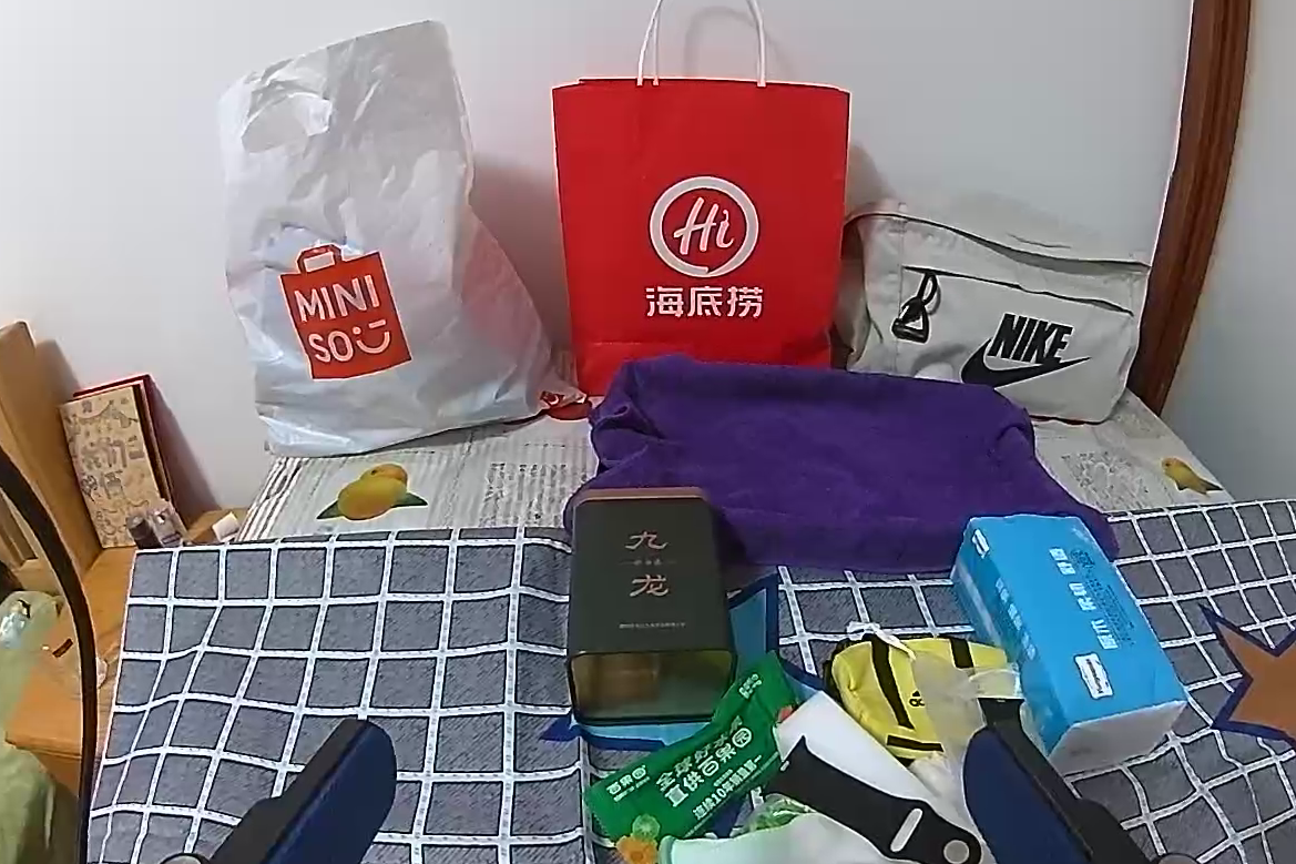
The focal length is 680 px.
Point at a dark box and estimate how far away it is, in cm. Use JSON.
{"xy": [652, 650], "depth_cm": 31.0}
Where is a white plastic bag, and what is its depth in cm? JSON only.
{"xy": [388, 319], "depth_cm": 43.6}
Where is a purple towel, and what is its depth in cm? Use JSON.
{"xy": [818, 469], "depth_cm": 51.3}
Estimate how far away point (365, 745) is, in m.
0.095
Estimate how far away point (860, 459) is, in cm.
52.5
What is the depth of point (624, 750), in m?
0.339
